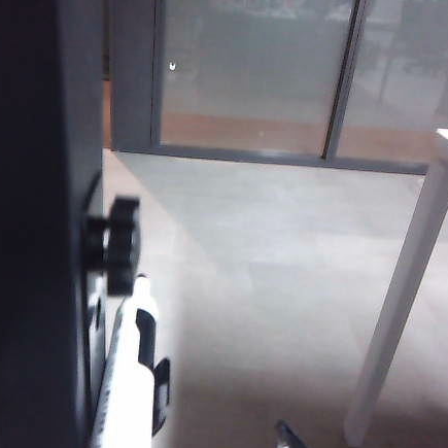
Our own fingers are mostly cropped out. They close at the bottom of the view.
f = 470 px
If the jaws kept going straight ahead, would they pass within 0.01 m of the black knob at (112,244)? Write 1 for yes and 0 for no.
0
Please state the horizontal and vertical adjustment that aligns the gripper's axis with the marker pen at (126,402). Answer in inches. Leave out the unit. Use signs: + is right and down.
(-0.2, 1.4)
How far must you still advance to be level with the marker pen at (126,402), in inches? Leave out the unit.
1.4
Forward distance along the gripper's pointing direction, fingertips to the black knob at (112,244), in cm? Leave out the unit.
3.5
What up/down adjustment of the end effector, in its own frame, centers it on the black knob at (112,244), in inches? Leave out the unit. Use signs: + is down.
-0.9
